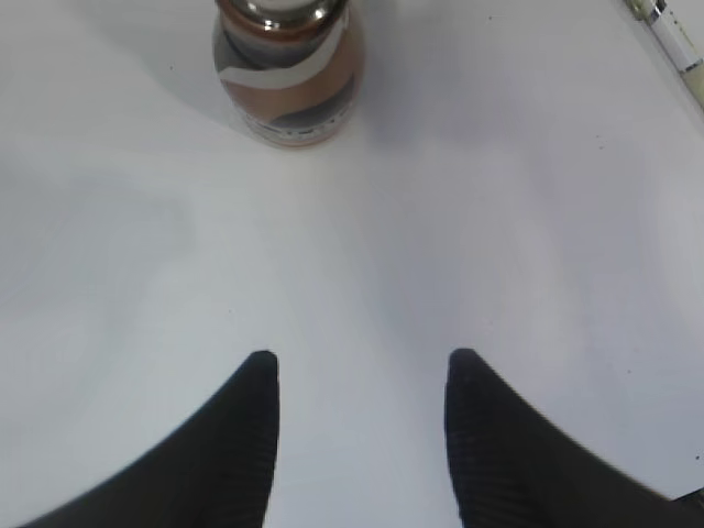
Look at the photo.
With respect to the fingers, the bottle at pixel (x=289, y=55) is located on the left.
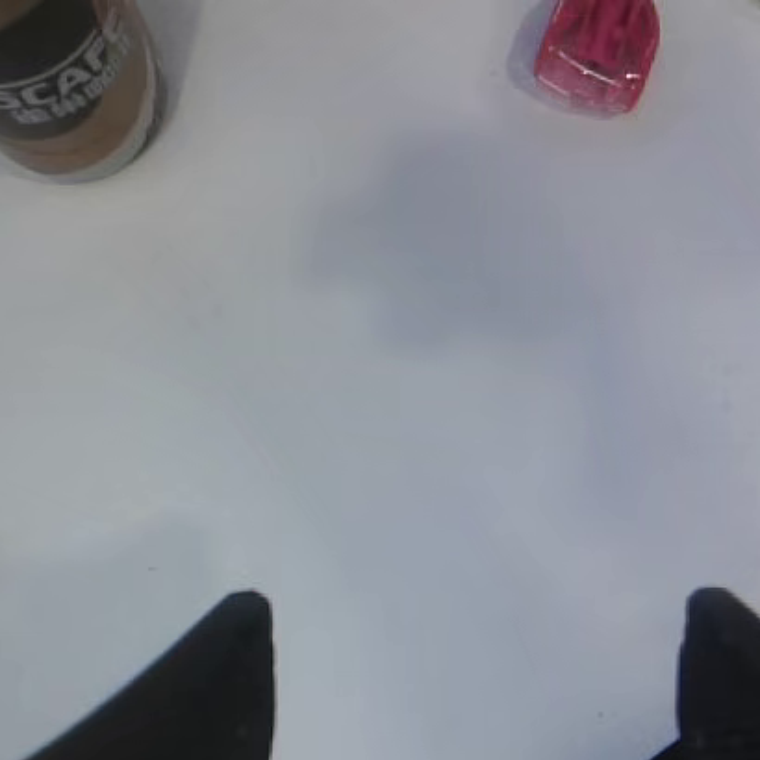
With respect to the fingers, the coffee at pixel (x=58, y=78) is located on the left.
